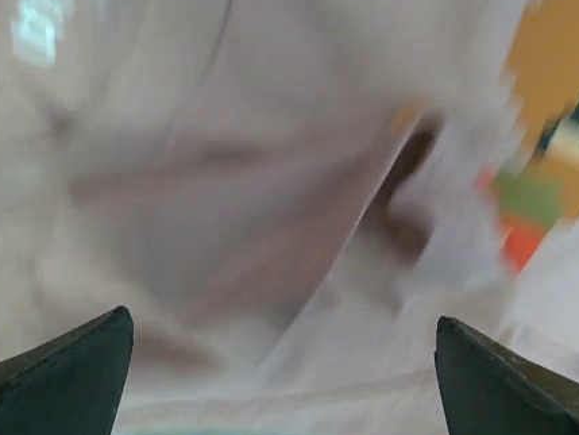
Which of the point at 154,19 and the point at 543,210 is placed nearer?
the point at 154,19

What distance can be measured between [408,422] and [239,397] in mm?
90

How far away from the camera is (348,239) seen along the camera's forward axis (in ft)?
0.676

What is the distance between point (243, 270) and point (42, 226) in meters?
0.072

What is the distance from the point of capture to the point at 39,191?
174mm

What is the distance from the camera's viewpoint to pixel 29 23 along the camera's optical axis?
0.155 metres

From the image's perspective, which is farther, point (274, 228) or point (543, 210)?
point (543, 210)

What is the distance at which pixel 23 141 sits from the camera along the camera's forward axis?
0.167m

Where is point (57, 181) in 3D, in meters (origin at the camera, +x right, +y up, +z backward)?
(-0.075, 0.011, -0.174)

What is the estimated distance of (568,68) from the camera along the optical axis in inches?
7.65

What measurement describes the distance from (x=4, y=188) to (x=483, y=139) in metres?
0.168

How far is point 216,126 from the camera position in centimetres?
17.8

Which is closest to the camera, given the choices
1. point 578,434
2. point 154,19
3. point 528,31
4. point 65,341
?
point 578,434

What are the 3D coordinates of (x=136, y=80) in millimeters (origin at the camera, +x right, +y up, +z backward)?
(-47, 42, -167)

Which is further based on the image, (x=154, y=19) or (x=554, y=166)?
(x=554, y=166)

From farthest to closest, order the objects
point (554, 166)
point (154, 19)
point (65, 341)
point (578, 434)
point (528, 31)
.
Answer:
1. point (554, 166)
2. point (528, 31)
3. point (154, 19)
4. point (65, 341)
5. point (578, 434)

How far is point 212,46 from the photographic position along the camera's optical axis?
168 millimetres

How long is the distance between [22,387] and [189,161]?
0.336ft

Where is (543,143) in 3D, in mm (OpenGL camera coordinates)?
(99, 29, -205)

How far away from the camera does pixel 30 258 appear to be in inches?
7.21

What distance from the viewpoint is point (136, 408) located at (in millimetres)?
219

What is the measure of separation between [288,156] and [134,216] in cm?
5.7

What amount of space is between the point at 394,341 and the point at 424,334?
1.4cm
